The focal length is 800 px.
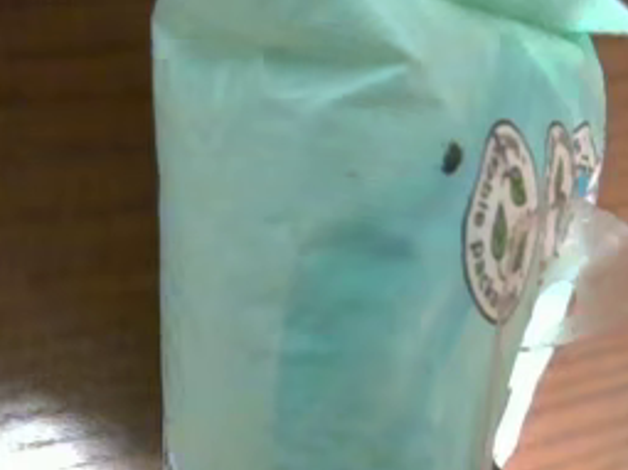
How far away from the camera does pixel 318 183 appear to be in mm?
59

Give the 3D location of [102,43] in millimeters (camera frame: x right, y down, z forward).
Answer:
(-24, -22, 91)

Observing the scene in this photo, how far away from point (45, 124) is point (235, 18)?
1.53 inches

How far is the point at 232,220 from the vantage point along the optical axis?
6.1cm

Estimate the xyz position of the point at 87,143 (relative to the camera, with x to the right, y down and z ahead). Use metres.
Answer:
(-0.026, -0.011, 0.094)

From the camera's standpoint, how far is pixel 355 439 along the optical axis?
0.06 meters

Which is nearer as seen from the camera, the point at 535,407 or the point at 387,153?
the point at 387,153

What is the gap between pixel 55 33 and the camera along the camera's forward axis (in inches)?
3.51

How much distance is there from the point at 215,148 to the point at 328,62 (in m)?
0.01

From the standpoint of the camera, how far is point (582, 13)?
105 mm

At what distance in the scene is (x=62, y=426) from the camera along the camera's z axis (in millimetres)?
104

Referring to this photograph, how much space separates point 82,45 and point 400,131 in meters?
0.05

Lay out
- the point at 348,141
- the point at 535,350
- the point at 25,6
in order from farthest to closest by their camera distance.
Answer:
1. the point at 535,350
2. the point at 25,6
3. the point at 348,141

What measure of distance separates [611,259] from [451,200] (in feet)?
0.25

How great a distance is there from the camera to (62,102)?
9.2 centimetres

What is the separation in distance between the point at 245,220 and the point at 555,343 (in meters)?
0.08

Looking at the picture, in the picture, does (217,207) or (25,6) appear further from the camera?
(25,6)

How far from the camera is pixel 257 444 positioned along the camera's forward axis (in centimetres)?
6.1

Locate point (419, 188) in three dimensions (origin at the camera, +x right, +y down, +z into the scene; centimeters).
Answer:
(0.8, -0.4, 6.1)

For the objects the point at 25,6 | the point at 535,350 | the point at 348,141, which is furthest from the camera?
the point at 535,350

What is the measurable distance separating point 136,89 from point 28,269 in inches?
0.98

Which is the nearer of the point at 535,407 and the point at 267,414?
the point at 267,414

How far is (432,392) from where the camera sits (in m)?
0.06
